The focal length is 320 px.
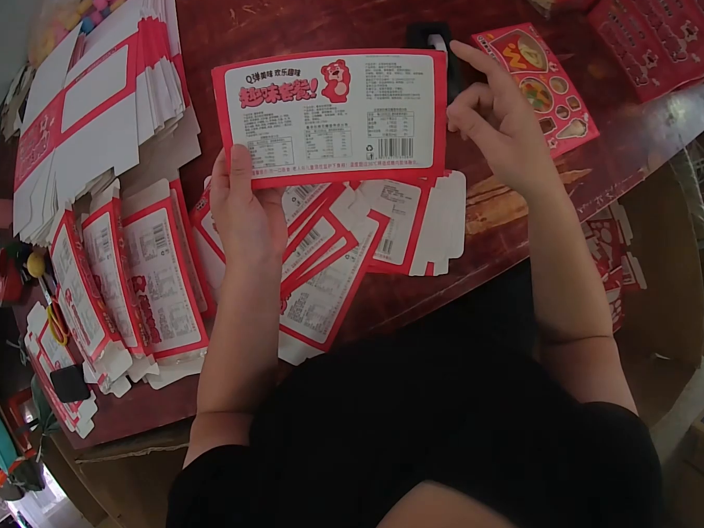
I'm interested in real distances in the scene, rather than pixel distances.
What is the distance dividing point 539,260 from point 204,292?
42.3cm

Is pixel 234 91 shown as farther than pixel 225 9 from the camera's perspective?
No

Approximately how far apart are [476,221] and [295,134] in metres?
0.269

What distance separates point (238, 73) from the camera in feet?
0.764

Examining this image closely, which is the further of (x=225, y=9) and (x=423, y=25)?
(x=225, y=9)

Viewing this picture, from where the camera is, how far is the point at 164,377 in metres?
0.455

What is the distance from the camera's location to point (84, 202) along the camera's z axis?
1.233ft

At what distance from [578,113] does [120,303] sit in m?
0.688

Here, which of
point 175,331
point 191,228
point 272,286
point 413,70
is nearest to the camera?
point 413,70

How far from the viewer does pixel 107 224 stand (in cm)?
34.0

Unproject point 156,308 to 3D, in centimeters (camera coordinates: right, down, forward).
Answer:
(-27.0, 6.3, 37.9)

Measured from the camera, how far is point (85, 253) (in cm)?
36.9

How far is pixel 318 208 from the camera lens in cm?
41.7

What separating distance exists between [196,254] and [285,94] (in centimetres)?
27.3

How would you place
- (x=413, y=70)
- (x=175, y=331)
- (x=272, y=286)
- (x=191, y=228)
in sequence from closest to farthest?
(x=413, y=70)
(x=272, y=286)
(x=175, y=331)
(x=191, y=228)

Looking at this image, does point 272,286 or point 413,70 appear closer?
point 413,70

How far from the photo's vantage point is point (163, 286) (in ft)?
1.238

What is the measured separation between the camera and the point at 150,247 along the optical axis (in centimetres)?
37.8

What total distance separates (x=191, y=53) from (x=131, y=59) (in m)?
0.127

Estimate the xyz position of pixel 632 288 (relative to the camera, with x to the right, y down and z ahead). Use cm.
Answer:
(96.1, 9.7, 78.5)

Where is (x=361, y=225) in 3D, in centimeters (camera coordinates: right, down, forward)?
(1.2, -5.1, 41.7)

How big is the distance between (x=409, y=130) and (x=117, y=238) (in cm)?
38.1

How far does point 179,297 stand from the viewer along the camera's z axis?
14.83 inches
